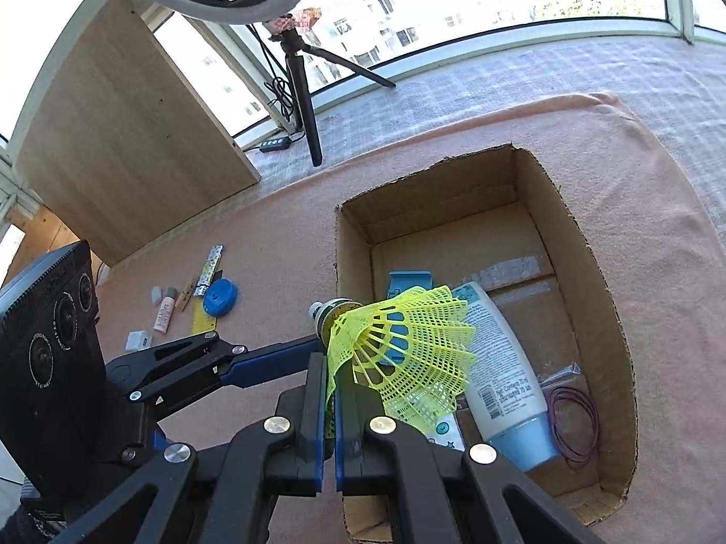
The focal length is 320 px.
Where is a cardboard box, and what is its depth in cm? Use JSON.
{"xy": [484, 216], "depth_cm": 25.8}
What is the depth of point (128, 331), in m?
0.506
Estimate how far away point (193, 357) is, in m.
0.166
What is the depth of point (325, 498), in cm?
21.6
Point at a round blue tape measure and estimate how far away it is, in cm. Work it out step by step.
Position in the image: (219, 299)
Edges: (210, 315), (230, 280)
Span in pixels = sqrt((230 - 210)**2 + (315 - 280)**2) = 40 px
True span ~ 5.0 cm
Depth = focal length * true span / span in pixels = 320 * 5.0 / 40 = 40.0 cm
